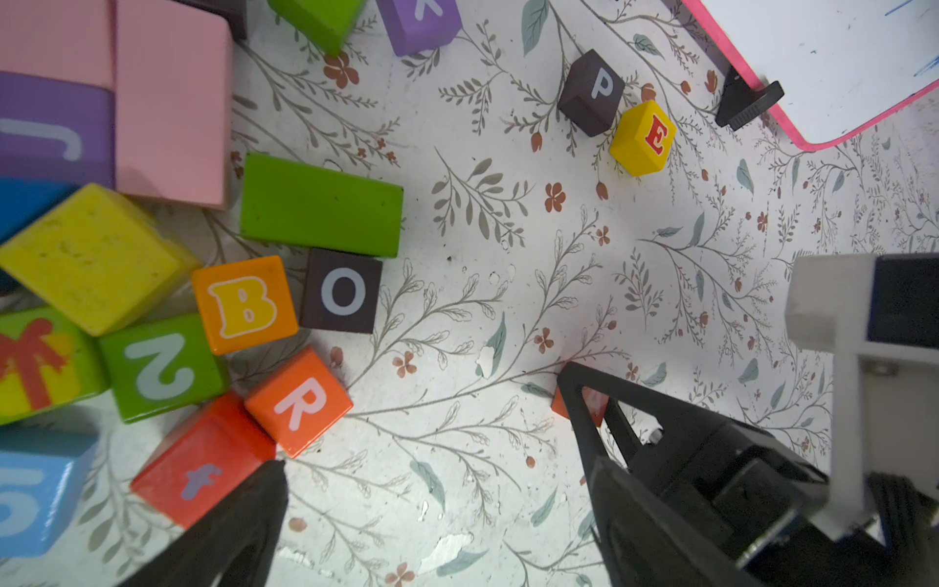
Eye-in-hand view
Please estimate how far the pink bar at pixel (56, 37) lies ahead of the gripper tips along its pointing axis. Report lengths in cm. The pink bar at pixel (56, 37): 5.9 cm.
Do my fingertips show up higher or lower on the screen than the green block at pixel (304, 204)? In the picture, the fingertips appear lower than the green block at pixel (304, 204).
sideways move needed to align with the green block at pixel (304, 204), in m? 0.056 m to the left, approximately.
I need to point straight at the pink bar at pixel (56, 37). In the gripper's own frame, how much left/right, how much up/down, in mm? Go 118 mm to the left and 108 mm up.
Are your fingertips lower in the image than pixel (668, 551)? Nope.
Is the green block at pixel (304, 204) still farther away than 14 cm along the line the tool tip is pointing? Nope.
